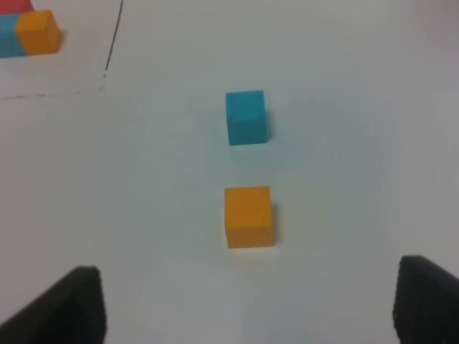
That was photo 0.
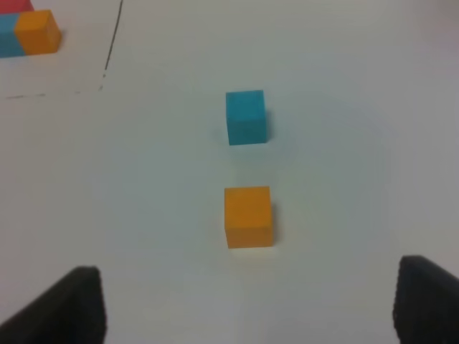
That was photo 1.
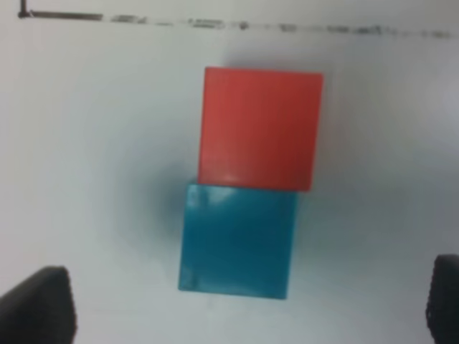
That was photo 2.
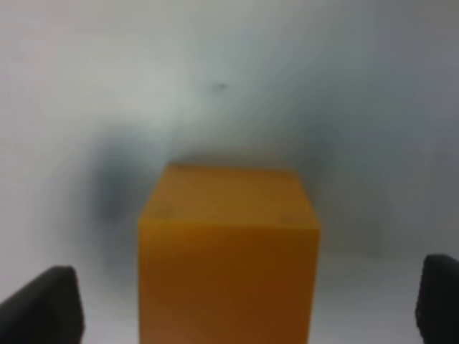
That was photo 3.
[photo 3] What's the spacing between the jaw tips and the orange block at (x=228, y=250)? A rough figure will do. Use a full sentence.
The gap between the jaw tips and the orange block at (x=228, y=250) is about 3 centimeters.
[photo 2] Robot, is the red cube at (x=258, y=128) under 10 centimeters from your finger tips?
yes
